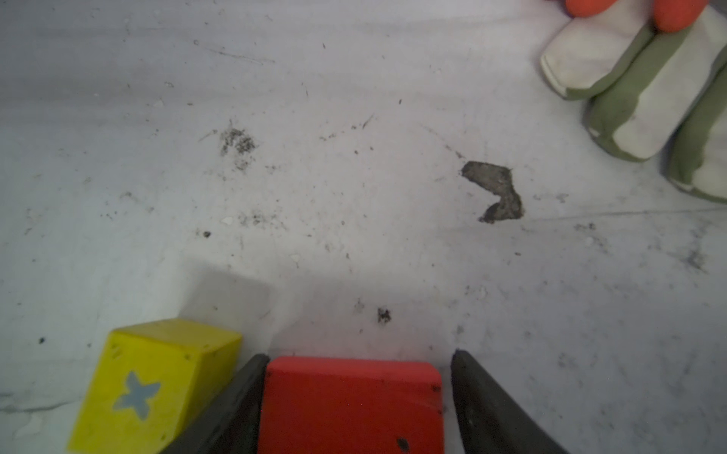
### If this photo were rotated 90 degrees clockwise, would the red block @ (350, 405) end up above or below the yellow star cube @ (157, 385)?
below

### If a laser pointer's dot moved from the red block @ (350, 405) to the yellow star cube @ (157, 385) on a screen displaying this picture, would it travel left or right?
left

